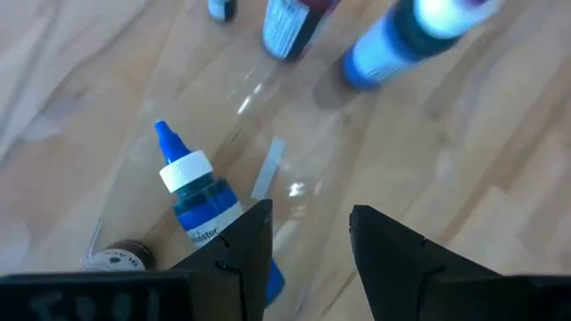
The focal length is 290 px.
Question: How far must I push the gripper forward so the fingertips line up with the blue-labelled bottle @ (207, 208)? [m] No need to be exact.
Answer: 0.05 m.

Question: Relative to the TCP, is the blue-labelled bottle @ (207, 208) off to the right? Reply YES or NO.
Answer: NO.

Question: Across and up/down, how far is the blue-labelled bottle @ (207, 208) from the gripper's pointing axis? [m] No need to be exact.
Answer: Left by 0.06 m, then down by 0.02 m.

